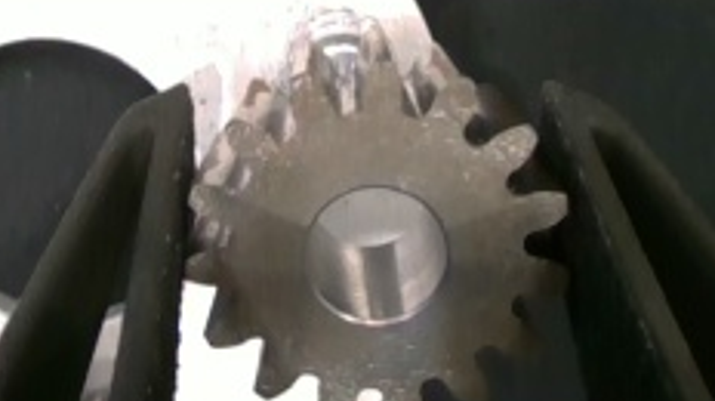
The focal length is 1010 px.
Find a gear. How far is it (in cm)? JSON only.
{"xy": [362, 214], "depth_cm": 10.4}
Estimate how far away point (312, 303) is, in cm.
10.6
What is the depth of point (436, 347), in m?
0.107
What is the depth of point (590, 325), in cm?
10.0
